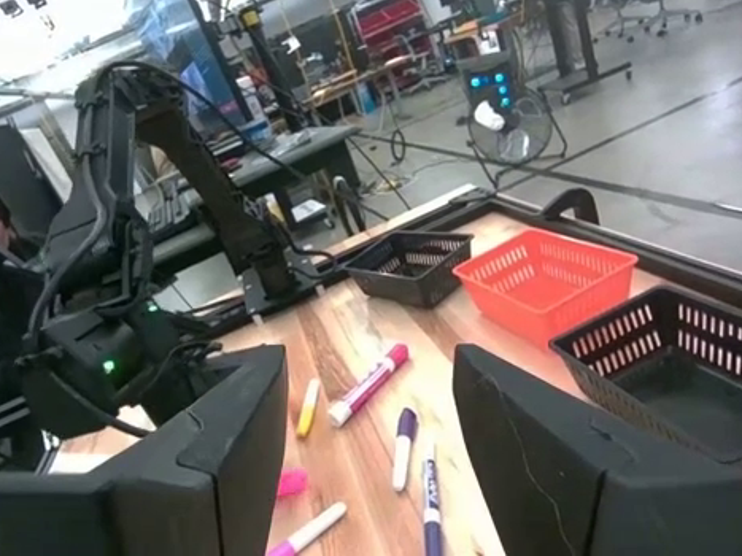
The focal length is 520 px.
<question>How far forward until the jaws are level with the marker @ column 345, row 407 in millimetres?</question>
<answer>~332 mm</answer>
